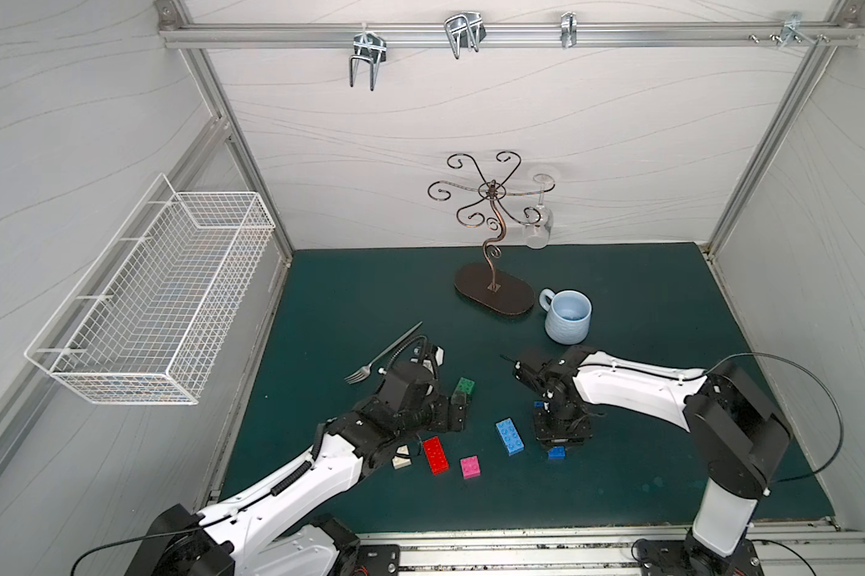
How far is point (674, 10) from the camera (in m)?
0.83
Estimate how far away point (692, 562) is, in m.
0.68
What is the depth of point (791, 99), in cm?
92.7
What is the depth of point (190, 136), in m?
0.86
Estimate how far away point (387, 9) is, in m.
0.80
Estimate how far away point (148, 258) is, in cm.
71.0
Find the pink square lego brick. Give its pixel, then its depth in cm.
(470, 466), 85.0 cm
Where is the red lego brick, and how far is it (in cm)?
(439, 463), 85.0 cm
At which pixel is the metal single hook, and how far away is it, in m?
(568, 34), 0.794 m
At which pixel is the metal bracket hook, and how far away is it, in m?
(792, 30), 0.785 m
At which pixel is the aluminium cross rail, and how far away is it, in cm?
(443, 33), 68.5 cm
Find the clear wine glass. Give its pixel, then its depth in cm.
(535, 225), 100.5 cm
